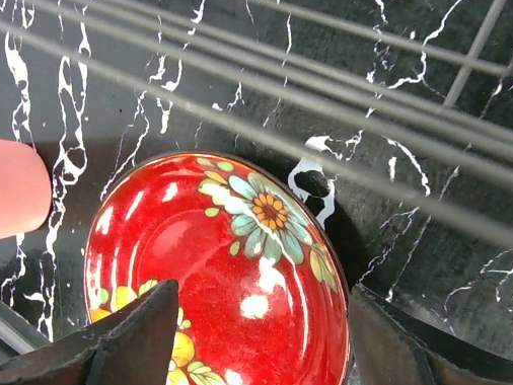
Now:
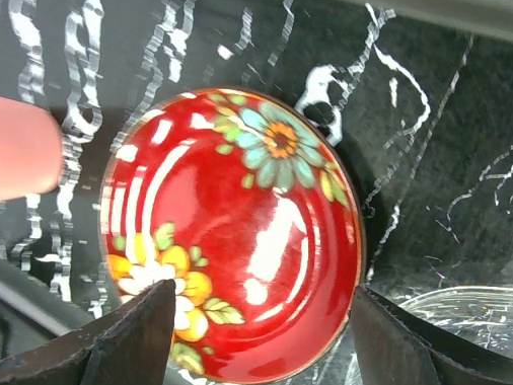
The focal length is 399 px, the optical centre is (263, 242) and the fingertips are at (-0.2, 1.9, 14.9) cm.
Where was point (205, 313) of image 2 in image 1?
[187, 375]
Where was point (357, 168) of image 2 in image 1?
[350, 245]
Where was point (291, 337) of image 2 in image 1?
out of view
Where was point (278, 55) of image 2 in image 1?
[271, 117]
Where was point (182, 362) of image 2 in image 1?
out of view
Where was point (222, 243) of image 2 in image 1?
[206, 307]
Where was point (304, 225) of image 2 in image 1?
[291, 301]
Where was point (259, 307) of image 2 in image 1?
[243, 376]
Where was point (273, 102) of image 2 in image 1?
[261, 174]
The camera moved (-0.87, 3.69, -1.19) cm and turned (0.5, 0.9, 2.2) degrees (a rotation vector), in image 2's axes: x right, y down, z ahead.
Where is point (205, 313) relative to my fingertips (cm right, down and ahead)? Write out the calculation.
In image 1: (187, 375)
Lens distortion: small
Without the rotation = (187, 375) rotated by (-0.5, -0.9, -2.2) degrees = (186, 382)
Disparity in y = 382 - 313 = 69 px
Pixels from centre = 382 - 242 = 140 px
Depth = (focal length × move down - pixels from centre × move ahead) / disparity = (399 × 3.69 - 140 × (-1.19)) / 69 = (1472.31 - (-166.6)) / 69 = 1638.91 / 69 = 23.8 cm
Right of the camera = (x - centre x) × depth / focal length = (205 - 263) × 23.8 / 399 = -3.5 cm
Down from the camera = (y - centre y) × depth / focal length = (313 - 242) × 23.8 / 399 = 4.2 cm
Offset = (right, down, depth) - fingertips = (-3.5, 4.2, 23.8) - (-0.2, 1.9, 14.9) = (-3.3, 2.3, 8.9) cm
Is that point where the fingertips would close? no
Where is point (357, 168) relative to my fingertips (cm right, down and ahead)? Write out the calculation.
In image 1: (350, 245)
Lens distortion: small
Without the rotation = (350, 245) rotated by (-0.5, -0.9, -2.2) degrees = (344, 245)
Disparity in y = 245 - 168 = 77 px
Pixels from centre = 245 - 242 = 3 px
Depth = (focal length × move down - pixels from centre × move ahead) / disparity = (399 × 3.69 - 3 × (-1.19)) / 77 = (1472.31 - (-3.57)) / 77 = 1475.88 / 77 = 19.2 cm
Right of the camera = (x - centre x) × depth / focal length = (357 - 263) × 19.2 / 399 = 4.5 cm
Down from the camera = (y - centre y) × depth / focal length = (168 - 242) × 19.2 / 399 = -3.6 cm
Offset = (right, down, depth) - fingertips = (4.5, -3.6, 19.2) - (-0.2, 1.9, 14.9) = (4.7, -5.5, 4.3) cm
Is that point where the fingertips would close? no
